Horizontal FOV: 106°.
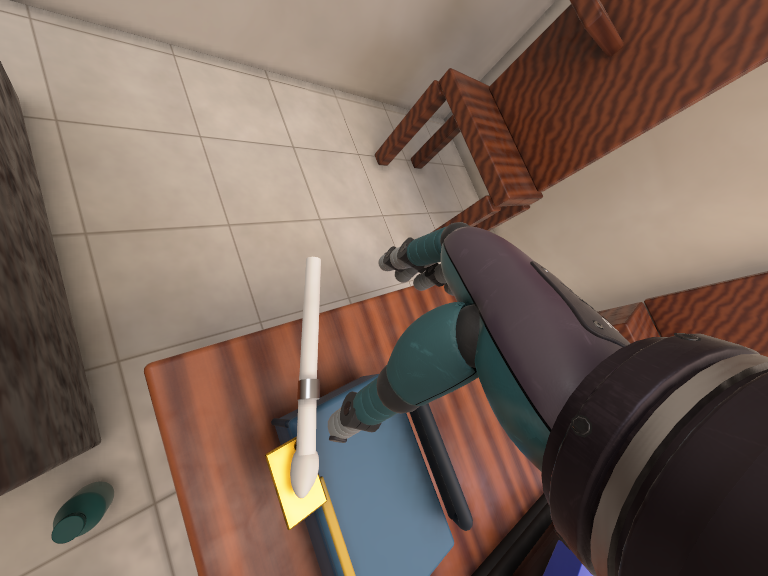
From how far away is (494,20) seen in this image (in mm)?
1271

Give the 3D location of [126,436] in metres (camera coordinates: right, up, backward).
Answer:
(-0.525, -0.303, -0.587)

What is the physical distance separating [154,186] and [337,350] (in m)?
0.73

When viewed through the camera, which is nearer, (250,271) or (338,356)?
(338,356)

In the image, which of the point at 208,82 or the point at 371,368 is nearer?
the point at 371,368

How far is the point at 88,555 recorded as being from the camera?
0.51 m

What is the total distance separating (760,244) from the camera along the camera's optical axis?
3.314 feet

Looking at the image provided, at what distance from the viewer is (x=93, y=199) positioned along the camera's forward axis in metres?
0.68

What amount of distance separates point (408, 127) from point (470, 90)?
0.822 ft

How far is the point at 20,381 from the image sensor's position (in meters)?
0.31

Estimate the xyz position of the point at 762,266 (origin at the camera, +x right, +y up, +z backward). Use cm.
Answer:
(133.6, 7.6, -101.7)

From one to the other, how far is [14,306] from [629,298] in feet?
6.02

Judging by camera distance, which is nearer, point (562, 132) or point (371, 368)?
point (371, 368)

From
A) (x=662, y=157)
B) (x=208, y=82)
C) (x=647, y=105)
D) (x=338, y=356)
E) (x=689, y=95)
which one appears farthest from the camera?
(x=662, y=157)

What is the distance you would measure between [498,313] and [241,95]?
1.27 m

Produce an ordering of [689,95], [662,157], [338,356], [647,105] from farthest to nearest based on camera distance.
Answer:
1. [662,157]
2. [647,105]
3. [689,95]
4. [338,356]

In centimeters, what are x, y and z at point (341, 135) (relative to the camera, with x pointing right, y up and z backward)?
(-18.3, 65.5, -123.7)

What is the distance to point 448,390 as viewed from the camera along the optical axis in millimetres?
106

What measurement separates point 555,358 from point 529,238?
1.72 meters

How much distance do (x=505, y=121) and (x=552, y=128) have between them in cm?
18.0

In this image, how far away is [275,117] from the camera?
1.06 metres

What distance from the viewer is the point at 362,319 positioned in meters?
0.46

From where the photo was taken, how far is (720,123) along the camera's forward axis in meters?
1.02
